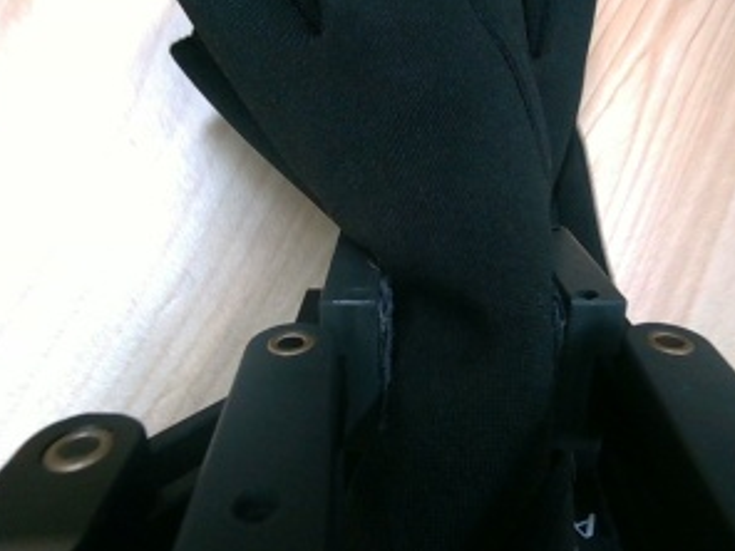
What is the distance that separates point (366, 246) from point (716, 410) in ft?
0.191

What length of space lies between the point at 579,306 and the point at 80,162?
11.0 centimetres

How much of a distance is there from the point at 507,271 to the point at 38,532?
64 millimetres

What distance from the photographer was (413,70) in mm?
83

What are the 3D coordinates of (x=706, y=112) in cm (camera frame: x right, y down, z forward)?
(9.9, -4.7, 14.8)

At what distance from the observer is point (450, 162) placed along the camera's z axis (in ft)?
0.274

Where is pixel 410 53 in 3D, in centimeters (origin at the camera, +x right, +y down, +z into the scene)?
(0.7, -3.4, 8.2)

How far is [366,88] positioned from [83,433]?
6.1cm

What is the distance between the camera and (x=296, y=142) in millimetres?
94

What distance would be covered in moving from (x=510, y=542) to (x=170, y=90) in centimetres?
12.1

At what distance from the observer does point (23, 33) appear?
13.1 cm

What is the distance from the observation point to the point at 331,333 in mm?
80

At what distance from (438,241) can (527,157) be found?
0.020m

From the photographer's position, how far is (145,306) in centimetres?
12.0

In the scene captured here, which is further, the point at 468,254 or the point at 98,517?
the point at 468,254

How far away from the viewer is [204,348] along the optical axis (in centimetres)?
11.9

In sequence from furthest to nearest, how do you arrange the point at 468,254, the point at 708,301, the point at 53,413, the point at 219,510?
1. the point at 708,301
2. the point at 53,413
3. the point at 468,254
4. the point at 219,510

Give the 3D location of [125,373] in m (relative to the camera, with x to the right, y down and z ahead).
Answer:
(-0.050, 0.020, 0.117)

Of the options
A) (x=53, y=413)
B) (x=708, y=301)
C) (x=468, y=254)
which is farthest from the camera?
(x=708, y=301)

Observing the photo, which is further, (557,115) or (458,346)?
(557,115)

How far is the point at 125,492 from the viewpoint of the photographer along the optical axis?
5.9 cm

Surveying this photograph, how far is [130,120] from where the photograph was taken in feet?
0.422

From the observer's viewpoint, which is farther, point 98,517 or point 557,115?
point 557,115
